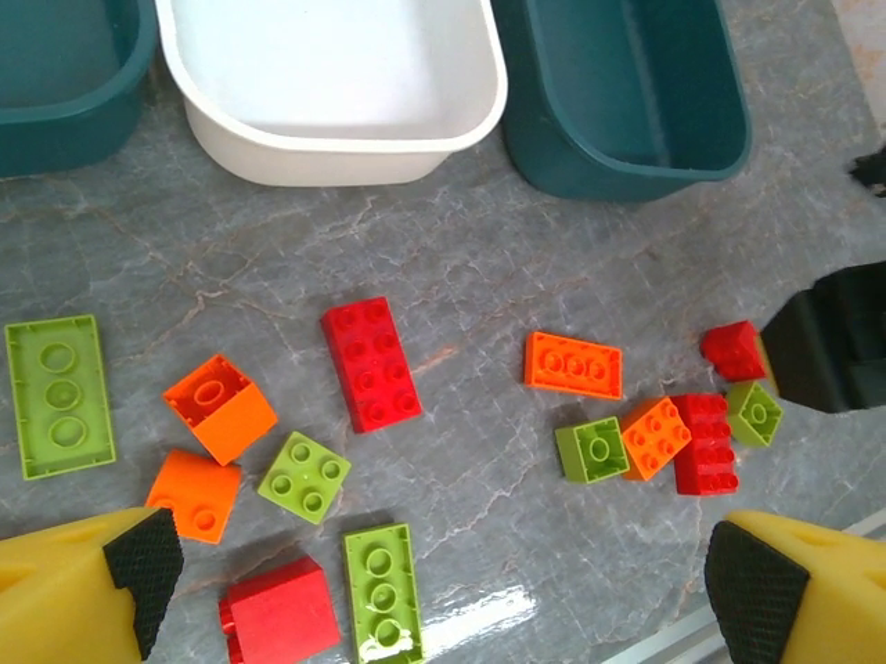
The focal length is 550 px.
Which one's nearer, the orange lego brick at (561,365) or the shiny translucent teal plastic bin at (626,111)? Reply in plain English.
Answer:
Of the orange lego brick at (561,365) and the shiny translucent teal plastic bin at (626,111), the one in front from the camera's view is the orange lego brick.
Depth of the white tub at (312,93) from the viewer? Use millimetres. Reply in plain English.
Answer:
The camera sees the white tub at (312,93) at a depth of 307 millimetres.
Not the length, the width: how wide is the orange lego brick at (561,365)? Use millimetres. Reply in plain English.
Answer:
The breadth of the orange lego brick at (561,365) is about 31 millimetres.
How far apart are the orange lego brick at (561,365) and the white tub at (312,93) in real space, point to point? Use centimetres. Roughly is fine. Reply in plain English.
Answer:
Between the orange lego brick at (561,365) and the white tub at (312,93), the distance is 21 centimetres.
